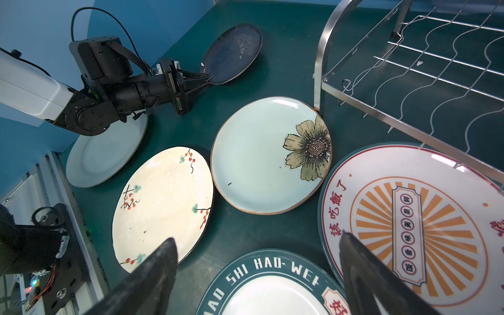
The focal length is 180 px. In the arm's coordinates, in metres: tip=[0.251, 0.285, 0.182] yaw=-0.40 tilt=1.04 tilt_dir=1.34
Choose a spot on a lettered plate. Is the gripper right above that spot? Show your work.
Lettered plate: pixel (272, 282)
Spot straight below the gripper: (284, 253)
Error right in the image ≈ -0.020 m
Error up in the image ≈ -0.028 m
Image right, in the arm's axes = (cos(yaw), sin(yaw)) = (cos(-0.40), sin(-0.40)) = (0.921, -0.389)
Image up, in the arm's axes = (-sin(yaw), cos(yaw)) = (0.389, 0.921)
Move = error right × image right + error up × image up = -0.020 × (0.921, -0.389) + (-0.028) × (0.389, 0.921) = (-0.029, -0.018) m
Goal = tip + move = (0.251, 0.285) + (-0.029, -0.018) = (0.222, 0.267) m
Distance to move = √((-0.029)² + (-0.018)²) = 0.034 m
Lined up (within 0.02 m)? 0.034 ≥ 0.02, so no
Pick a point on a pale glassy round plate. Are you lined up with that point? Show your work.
Pale glassy round plate: pixel (272, 149)
Spot straight below the gripper: (284, 253)
Error right in the image ≈ -0.007 m
Error up in the image ≈ 0.146 m
Image right, in the arm's axes = (cos(yaw), sin(yaw)) = (cos(-0.40), sin(-0.40)) = (0.921, -0.389)
Image up, in the arm's axes = (-sin(yaw), cos(yaw)) = (0.389, 0.921)
Move = error right × image right + error up × image up = -0.007 × (0.921, -0.389) + 0.146 × (0.389, 0.921) = (0.050, 0.137) m
Goal = tip + move = (0.251, 0.285) + (0.050, 0.137) = (0.301, 0.422) m
Distance to move = √(0.050² + 0.137²) = 0.146 m
Lined up (within 0.02 m)? 0.146 ≥ 0.02, so no
